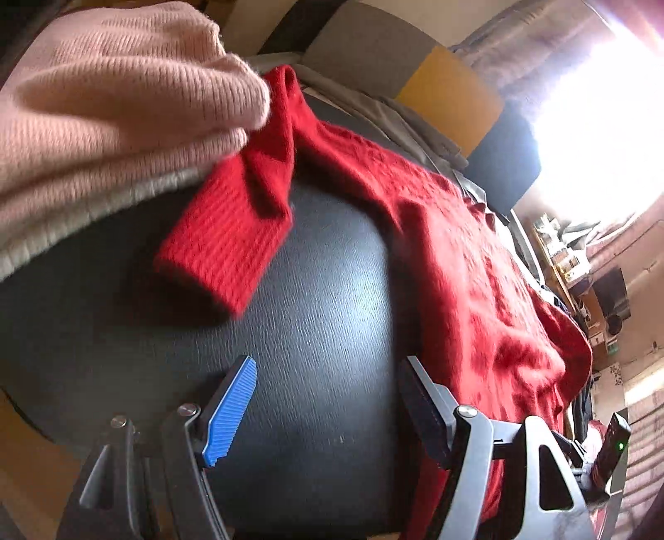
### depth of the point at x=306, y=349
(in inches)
The range from the camera to the point at x=306, y=349 is 5.6 inches.

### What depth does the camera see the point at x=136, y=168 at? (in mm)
The camera sees the point at x=136, y=168 at a depth of 89 millimeters.

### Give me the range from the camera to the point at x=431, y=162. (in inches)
From the viewpoint of this photo, the point at x=431, y=162 is 27.0 inches away.

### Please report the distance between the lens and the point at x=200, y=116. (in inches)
The camera sees the point at x=200, y=116 at a depth of 3.2 inches.

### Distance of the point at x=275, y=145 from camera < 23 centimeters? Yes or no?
yes

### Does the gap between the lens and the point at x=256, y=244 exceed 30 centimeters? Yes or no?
no

